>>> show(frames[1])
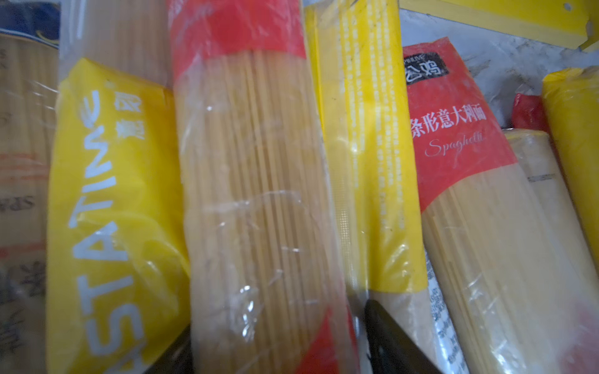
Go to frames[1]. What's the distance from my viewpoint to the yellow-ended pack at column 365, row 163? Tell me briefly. It's 9.1 cm away.
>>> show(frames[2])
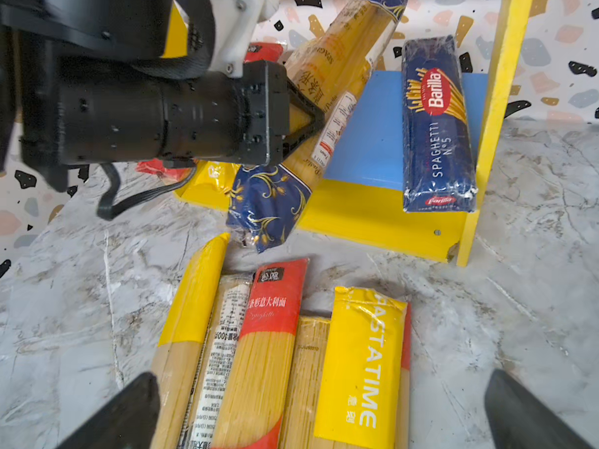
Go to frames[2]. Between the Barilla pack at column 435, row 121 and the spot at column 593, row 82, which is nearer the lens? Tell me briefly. the Barilla pack at column 435, row 121
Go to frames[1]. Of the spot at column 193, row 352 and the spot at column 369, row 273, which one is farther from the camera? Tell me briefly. The spot at column 369, row 273 is the more distant one.
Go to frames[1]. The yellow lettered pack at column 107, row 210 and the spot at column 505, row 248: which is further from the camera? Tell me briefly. The spot at column 505, row 248 is the farther one.
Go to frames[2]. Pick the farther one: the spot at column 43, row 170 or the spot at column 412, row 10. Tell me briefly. The spot at column 412, row 10 is the more distant one.
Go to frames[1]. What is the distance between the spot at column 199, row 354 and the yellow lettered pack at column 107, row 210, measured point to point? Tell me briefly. Just about 5.9 cm.
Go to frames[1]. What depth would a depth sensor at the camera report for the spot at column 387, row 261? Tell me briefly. The camera is 8.7 cm from the spot at column 387, row 261.
